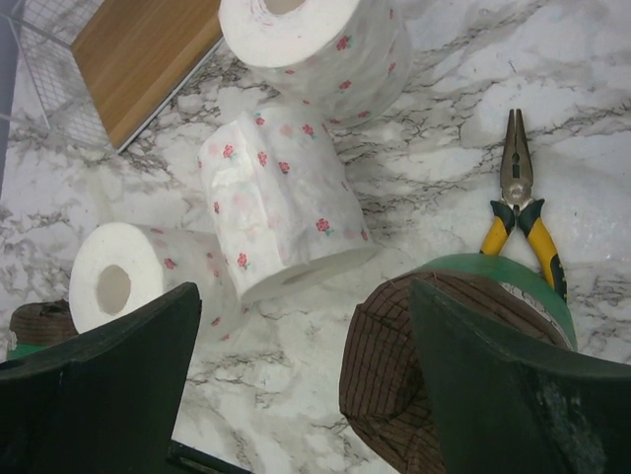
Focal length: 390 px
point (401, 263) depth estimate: 31.6 cm.
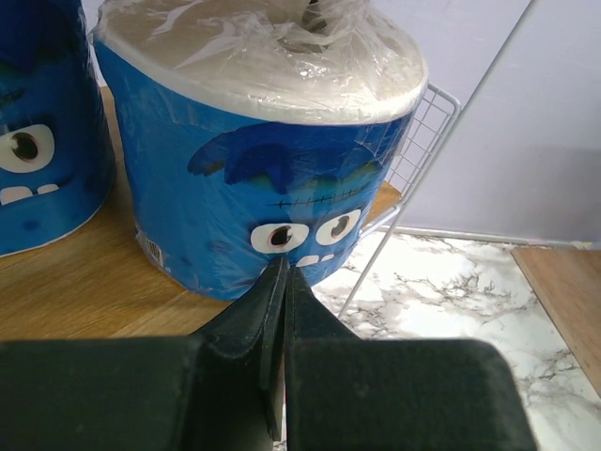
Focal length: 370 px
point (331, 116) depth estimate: 9.8 cm.
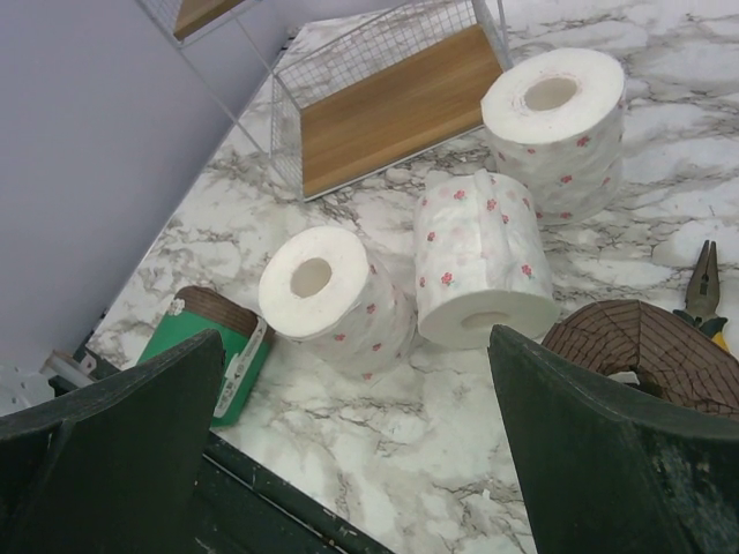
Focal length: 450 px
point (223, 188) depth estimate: 72.1 cm.
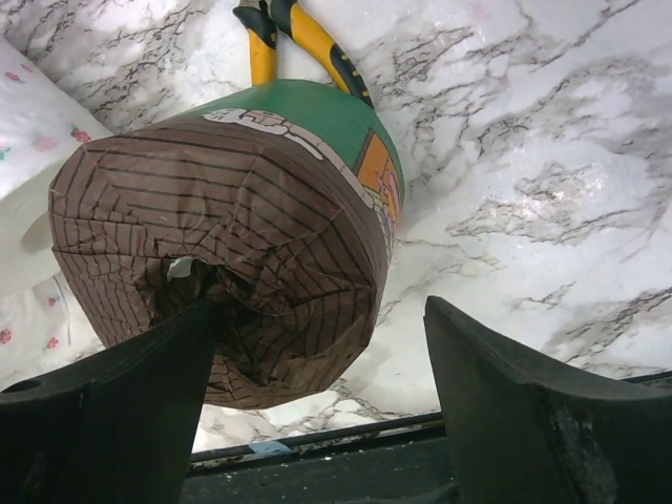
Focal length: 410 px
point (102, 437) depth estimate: 7.4 cm.
